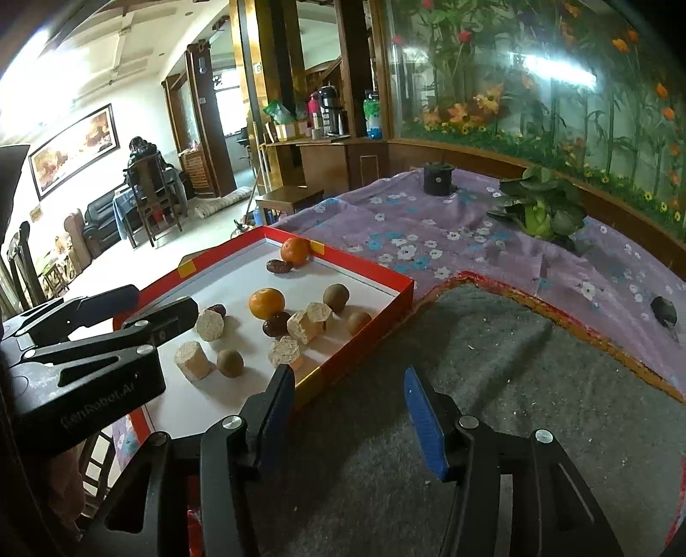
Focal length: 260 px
Query: Judging from the image, how far is the tabletop seen at (x=433, y=240) from the grey felt mat seen at (x=493, y=386)? Report lengths in millimeters. No need to be exact. Say it as you would aloud.
Result: two hundred thirty-three millimetres
Query: Roughly how far is the point at (x=188, y=256) from the point at (x=351, y=341) in the actual scene? Report lengths in millimeters. No need to be exact. Say it as you would aloud.
Result: one thousand sixty-eight millimetres
Query: Say which is nearer to the lens: the grey felt mat seen at (x=493, y=386) or the tabletop seen at (x=433, y=240).
Result: the grey felt mat
Query: Let me know the depth of the point at (x=176, y=451). Report lengths in millimeters. No need to be exact. Say it as you would aloud.
Result: sixty-one millimetres
